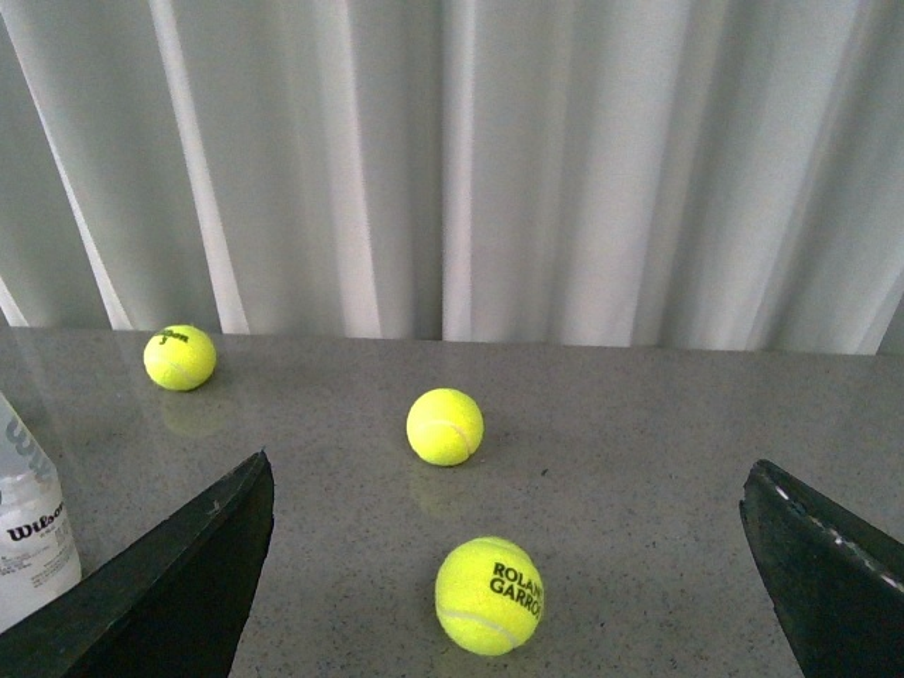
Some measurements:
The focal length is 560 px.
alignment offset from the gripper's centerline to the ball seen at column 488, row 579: 13 mm to the right; 218 mm down
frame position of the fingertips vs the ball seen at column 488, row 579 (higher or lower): higher
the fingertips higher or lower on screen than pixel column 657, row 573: higher
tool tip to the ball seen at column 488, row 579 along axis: 144 mm
